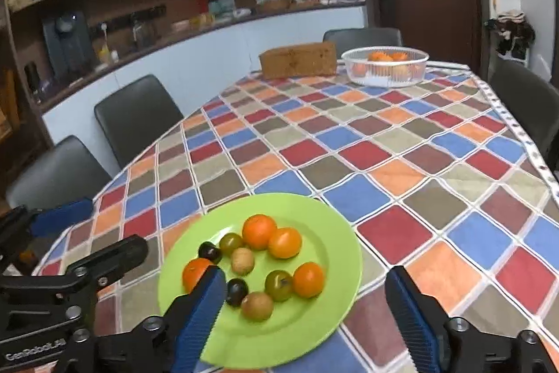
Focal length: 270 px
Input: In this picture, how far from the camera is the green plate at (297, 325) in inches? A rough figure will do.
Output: approx. 8 in
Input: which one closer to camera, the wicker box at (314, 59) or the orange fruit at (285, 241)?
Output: the orange fruit
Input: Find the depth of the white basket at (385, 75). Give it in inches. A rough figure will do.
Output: approx. 26 in
